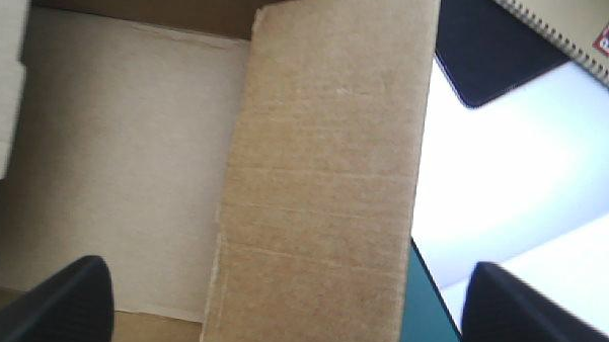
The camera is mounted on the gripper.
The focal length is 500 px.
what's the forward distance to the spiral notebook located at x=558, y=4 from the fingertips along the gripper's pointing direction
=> 352mm forward.
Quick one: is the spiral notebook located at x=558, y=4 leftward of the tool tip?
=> No.
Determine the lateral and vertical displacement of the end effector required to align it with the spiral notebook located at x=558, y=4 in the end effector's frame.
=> 234mm right, 47mm up.
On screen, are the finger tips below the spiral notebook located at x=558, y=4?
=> Yes.
